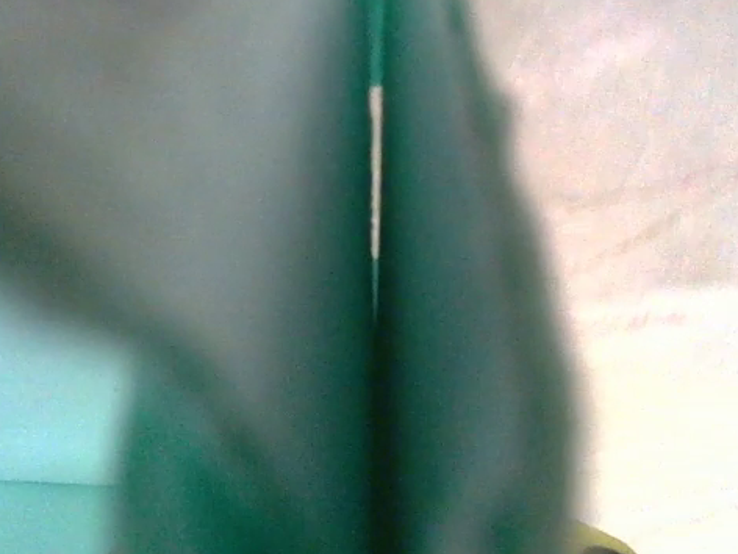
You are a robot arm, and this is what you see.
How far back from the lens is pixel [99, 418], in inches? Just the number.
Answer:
5.3
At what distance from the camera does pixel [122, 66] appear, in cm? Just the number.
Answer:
8.6
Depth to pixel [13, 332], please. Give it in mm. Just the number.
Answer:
124
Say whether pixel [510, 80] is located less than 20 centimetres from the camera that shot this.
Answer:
Yes
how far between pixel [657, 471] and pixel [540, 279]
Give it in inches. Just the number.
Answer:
3.1
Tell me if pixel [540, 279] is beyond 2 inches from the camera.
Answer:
Yes
